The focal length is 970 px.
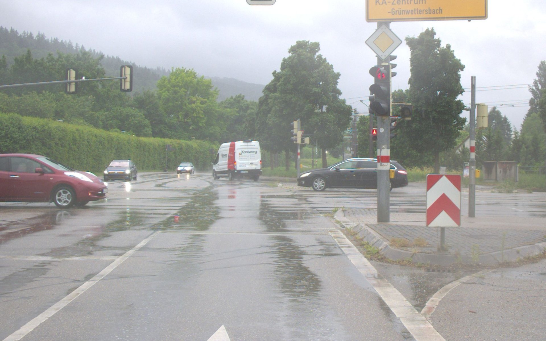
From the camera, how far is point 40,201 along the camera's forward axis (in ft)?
89.8

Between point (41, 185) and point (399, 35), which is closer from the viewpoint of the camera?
point (399, 35)

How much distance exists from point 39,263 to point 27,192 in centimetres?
1455

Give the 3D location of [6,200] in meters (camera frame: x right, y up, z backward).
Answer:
(-7.48, -0.94, -27.56)

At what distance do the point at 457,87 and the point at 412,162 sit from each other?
46094 mm

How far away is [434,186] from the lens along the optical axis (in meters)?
14.0

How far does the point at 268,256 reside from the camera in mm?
14415

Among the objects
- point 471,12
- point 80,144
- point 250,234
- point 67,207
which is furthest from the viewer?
point 80,144

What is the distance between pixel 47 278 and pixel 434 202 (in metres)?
5.57

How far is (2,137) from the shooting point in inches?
2443

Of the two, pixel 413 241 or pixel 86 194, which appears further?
pixel 86 194

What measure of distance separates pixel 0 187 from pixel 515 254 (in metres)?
17.5

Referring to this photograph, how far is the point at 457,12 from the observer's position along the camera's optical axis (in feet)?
68.3

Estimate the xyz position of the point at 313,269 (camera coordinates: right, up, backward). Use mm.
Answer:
(604, -1459, -13973)

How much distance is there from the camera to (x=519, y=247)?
15058mm

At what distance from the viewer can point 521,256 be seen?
46.0ft

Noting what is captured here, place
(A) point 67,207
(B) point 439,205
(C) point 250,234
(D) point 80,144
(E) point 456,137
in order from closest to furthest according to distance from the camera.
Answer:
1. (B) point 439,205
2. (C) point 250,234
3. (A) point 67,207
4. (E) point 456,137
5. (D) point 80,144

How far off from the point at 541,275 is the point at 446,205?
162cm

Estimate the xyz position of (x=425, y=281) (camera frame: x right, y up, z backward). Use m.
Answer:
(2.20, -1.62, -13.92)

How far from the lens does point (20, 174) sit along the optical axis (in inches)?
1071

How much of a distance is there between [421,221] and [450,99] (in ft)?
150

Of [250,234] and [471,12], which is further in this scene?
[471,12]

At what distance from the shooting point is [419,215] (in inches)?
550
